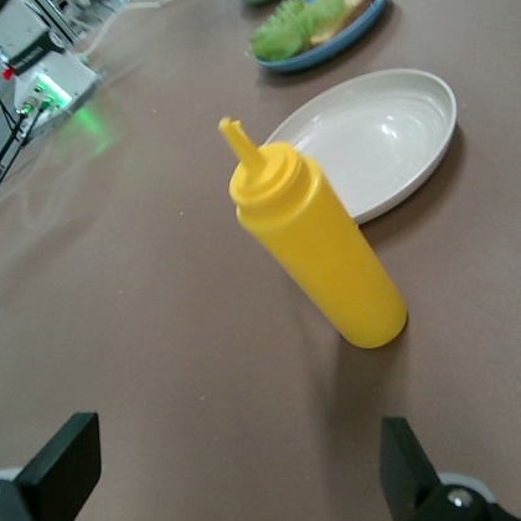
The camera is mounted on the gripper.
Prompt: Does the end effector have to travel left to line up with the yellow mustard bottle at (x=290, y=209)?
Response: No

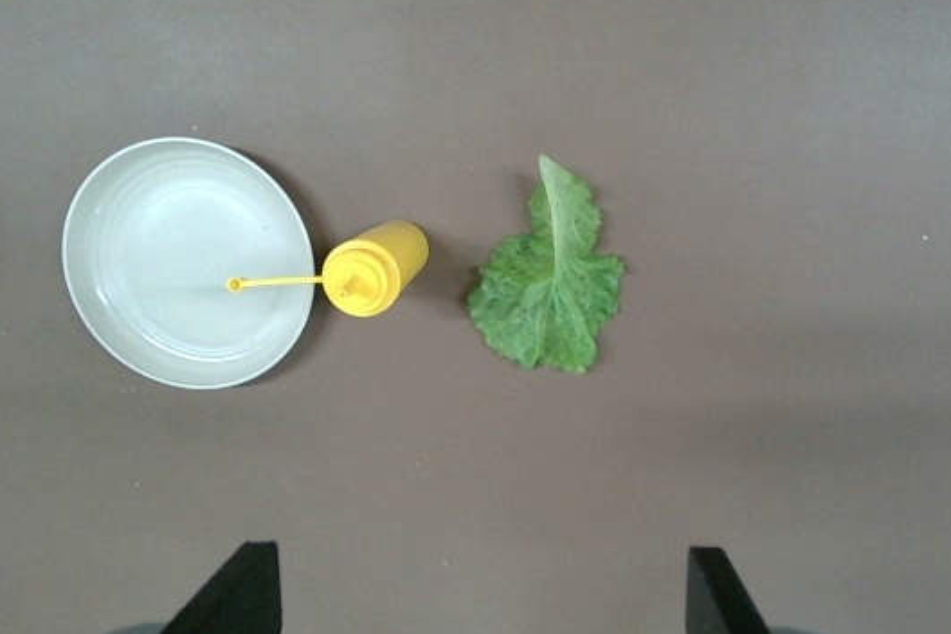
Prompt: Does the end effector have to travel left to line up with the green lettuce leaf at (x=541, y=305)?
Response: No

